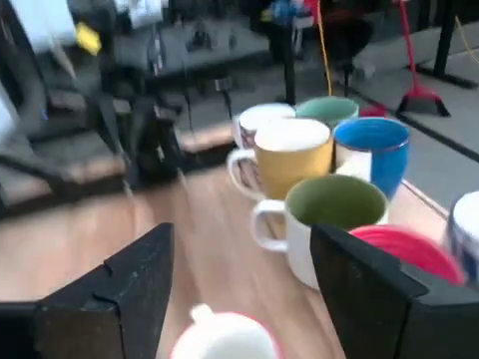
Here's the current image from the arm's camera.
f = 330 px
> What depth would a depth sensor at the camera report for the red mug at (409, 245) in cm? A rough figure will do. Reply in plain English.
The red mug at (409, 245) sits about 25 cm away.
> The gripper should point straight at the red mug at (409, 245). How far must it move in each in-plane direction in cm? A rough figure will do. Reply in plain English.
About 14 cm to the right and 8 cm down.
> I need the approach-axis distance from the fingertips to the blue-rimmed mug at (371, 138). Use cm. A rough figure will do. Reply in plain English.
Looks like 30 cm.
> how much further forward from the fingertips to the yellow mug at (291, 151)
Use cm. A rough figure will do. Reply in plain English.
Estimated 25 cm.
